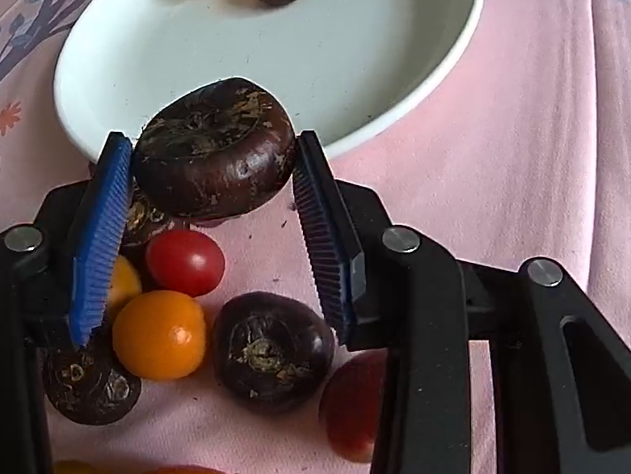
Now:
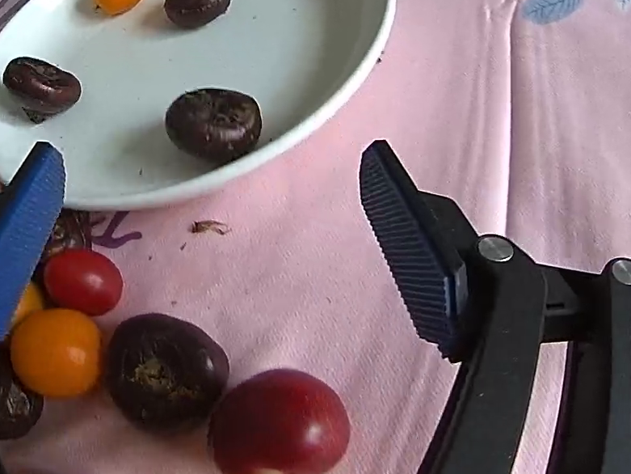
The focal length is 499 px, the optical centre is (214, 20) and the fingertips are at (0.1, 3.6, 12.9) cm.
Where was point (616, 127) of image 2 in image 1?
out of view
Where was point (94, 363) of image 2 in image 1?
[200, 345]
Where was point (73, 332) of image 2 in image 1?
[179, 314]
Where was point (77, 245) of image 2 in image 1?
[177, 226]
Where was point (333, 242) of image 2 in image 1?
[434, 215]
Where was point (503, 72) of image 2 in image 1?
[587, 46]
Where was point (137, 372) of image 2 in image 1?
[245, 352]
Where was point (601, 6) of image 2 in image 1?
out of view
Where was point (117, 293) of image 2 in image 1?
[219, 272]
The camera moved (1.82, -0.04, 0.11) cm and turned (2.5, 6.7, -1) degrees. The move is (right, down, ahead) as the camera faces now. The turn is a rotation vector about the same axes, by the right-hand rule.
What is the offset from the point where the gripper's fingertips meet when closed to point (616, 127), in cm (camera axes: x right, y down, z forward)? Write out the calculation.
Same point in image 1: out of view, so can't triangulate
Estimated depth ≈ 15.4 cm
Right of the camera ≈ 16.7 cm
Down from the camera ≈ 4.5 cm
Offset = (right, down, depth) − fingertips = (16.7, 4.5, 15.4) − (0.1, 3.6, 12.9) = (16.6, 0.9, 2.5) cm
Between the fingers? no
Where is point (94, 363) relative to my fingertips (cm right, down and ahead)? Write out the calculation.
Same point in image 1: (200, 345)
Lens distortion: too large to triangulate
Estimated depth ≈ 14.1 cm
Right of the camera ≈ -4.2 cm
Down from the camera ≈ 12.0 cm
Offset = (right, down, depth) − fingertips = (-4.2, 12.0, 14.1) − (0.1, 3.6, 12.9) = (-4.3, 8.4, 1.2) cm
Between the fingers? no
